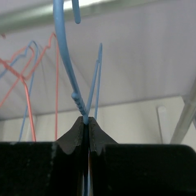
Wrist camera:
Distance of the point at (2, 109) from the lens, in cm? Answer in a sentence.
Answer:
The point at (2, 109) lies at roughly 71.1 cm from the camera.
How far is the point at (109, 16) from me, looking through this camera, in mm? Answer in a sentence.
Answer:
From the viewpoint of this photo, the point at (109, 16) is 398 mm away.
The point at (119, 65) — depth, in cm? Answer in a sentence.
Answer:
The point at (119, 65) is at a depth of 52.8 cm.
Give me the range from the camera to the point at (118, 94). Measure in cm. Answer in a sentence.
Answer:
From the viewpoint of this photo, the point at (118, 94) is 65.5 cm away.
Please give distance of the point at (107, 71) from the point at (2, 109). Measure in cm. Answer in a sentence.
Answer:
The segment joining the point at (107, 71) and the point at (2, 109) has a length of 49.7 cm.
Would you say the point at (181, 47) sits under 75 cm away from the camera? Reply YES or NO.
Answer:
YES
